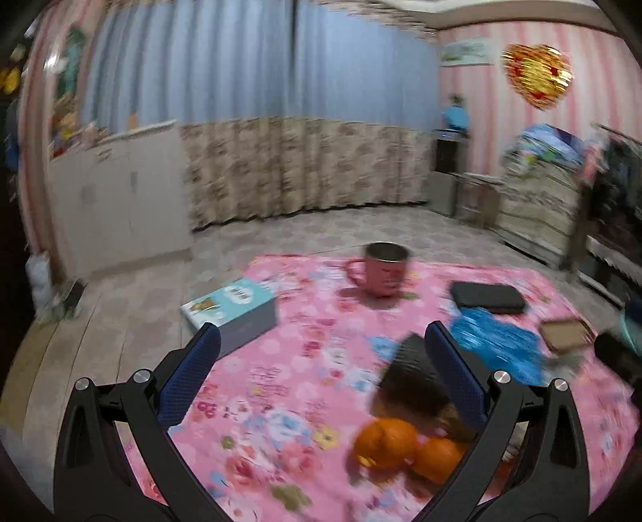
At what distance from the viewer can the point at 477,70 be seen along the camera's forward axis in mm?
1843

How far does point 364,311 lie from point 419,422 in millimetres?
187

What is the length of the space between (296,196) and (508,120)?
246.2 cm

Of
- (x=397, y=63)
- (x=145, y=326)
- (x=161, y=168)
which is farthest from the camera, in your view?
(x=397, y=63)

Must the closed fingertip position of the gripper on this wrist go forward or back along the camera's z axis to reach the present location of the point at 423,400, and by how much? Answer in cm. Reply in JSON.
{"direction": "forward", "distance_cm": 4.4}

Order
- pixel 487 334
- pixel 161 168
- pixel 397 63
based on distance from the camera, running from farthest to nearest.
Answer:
pixel 397 63
pixel 161 168
pixel 487 334

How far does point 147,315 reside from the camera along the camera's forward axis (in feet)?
3.184

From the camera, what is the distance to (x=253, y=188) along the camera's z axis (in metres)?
2.120

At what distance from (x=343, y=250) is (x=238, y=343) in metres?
1.440

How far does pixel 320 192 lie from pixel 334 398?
2352 mm

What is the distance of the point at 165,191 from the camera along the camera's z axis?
4.216 feet

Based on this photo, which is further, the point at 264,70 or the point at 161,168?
the point at 264,70

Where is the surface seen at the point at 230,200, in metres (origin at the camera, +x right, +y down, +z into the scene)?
(-0.804, -0.493, 2.080)

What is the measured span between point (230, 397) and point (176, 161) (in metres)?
1.480

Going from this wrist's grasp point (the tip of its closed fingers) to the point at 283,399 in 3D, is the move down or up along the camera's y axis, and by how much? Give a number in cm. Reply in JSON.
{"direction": "down", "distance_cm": 10.9}

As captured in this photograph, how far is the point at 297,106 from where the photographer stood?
1.960 metres

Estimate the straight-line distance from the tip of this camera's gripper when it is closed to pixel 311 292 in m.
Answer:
0.265

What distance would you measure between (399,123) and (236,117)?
5.756 ft

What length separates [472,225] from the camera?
2328 millimetres

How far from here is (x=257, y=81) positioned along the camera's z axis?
1.706 m

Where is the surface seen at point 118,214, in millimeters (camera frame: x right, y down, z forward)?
(-1272, -262, 1166)

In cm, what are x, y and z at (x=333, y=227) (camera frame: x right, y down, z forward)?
(10.9, -23.6, 209.3)

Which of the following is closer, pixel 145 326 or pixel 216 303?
pixel 216 303

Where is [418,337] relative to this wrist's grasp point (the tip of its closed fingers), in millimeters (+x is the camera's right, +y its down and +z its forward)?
(94, 43, 86)

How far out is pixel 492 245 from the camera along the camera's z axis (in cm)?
183.3

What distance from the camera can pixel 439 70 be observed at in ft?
7.577

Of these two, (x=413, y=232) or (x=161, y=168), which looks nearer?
(x=161, y=168)
